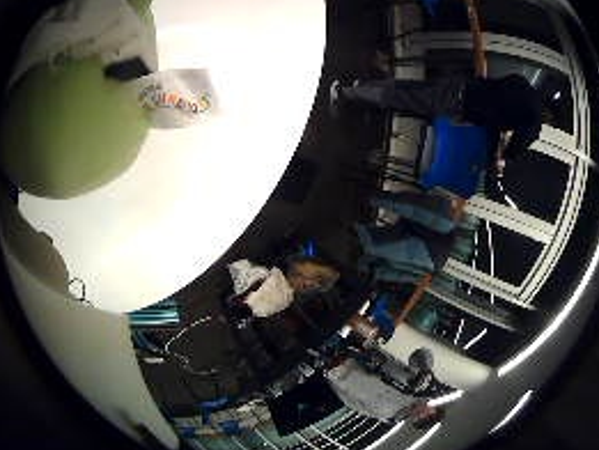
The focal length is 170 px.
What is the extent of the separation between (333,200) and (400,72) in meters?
1.93

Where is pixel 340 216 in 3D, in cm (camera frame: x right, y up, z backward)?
(43.0, 7.4, -178.1)

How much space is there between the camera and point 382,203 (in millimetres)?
1137

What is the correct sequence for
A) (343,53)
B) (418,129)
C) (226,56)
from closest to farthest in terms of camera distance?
(226,56)
(343,53)
(418,129)

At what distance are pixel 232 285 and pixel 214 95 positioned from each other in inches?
54.33

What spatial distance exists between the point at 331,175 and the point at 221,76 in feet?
4.43

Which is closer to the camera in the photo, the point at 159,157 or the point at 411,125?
the point at 159,157

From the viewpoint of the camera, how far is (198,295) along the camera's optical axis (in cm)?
118.3

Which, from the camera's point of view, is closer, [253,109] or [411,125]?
[253,109]

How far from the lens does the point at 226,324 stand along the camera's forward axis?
1.52 meters

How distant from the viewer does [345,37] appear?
854 mm

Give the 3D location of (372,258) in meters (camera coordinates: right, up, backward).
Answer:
(0.568, -0.281, -1.316)

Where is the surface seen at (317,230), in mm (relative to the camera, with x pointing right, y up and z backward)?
(172, -58, -1642)

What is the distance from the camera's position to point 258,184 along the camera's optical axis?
11.89 inches

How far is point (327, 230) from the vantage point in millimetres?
1733

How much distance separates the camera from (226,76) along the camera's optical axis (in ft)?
0.58

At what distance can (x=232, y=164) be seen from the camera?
0.845 ft

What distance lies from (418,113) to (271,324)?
2076mm

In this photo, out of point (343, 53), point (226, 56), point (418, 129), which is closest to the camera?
point (226, 56)

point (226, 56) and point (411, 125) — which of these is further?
point (411, 125)

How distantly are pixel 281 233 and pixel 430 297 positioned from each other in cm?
395.5

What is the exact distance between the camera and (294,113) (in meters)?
0.27

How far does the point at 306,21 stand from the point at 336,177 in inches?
53.52
